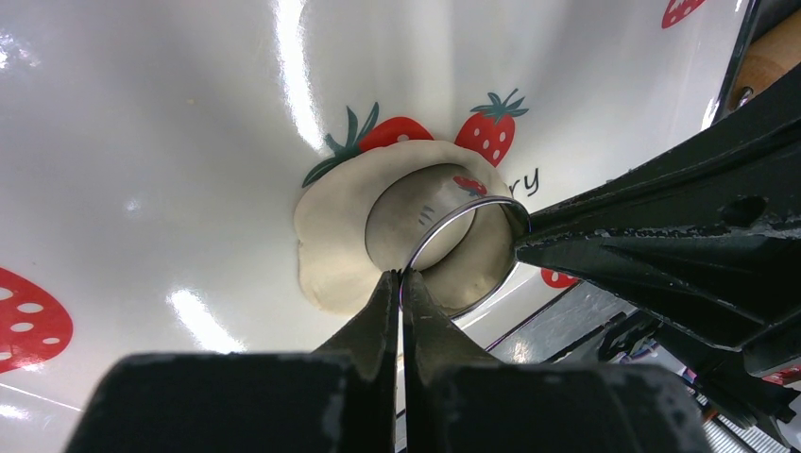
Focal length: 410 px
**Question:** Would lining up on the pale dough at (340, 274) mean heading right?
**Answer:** No.

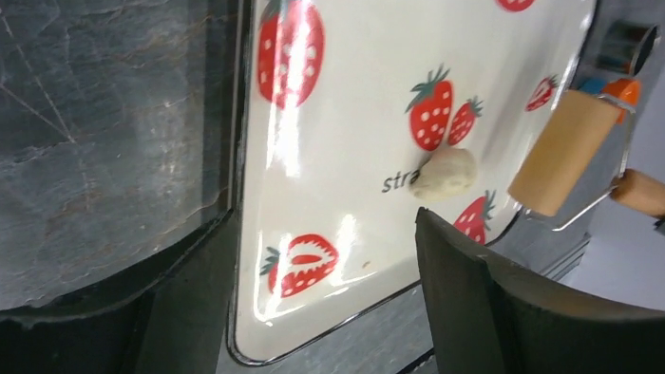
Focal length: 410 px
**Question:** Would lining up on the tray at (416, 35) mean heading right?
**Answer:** Yes.

